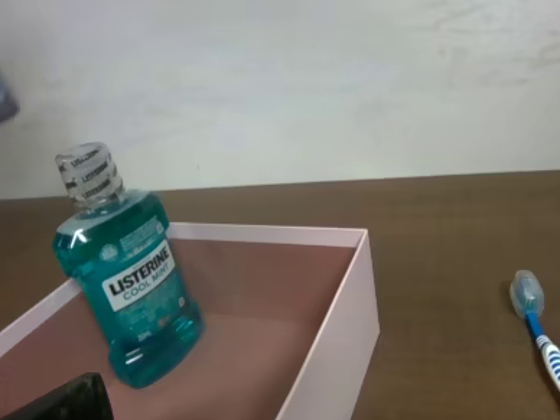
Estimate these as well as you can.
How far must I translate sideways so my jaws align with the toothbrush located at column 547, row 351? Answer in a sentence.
Seen from the wrist camera, the toothbrush located at column 547, row 351 is offset from the fingertips by 14.1 cm to the right.
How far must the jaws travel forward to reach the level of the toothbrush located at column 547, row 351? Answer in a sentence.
In the pointing direction, the distance still to close between the jaws and the toothbrush located at column 547, row 351 is 17.7 cm.
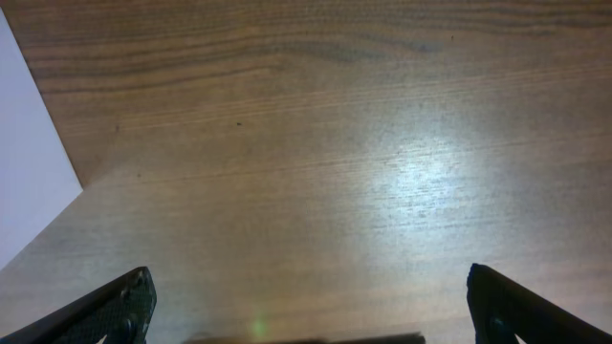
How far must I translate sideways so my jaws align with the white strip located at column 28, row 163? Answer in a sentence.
Seen from the wrist camera, the white strip located at column 28, row 163 is offset from the fingertips by 17.0 cm to the left.
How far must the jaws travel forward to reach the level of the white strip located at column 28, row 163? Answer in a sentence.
In the pointing direction, the distance still to close between the jaws and the white strip located at column 28, row 163 is 10.1 cm.
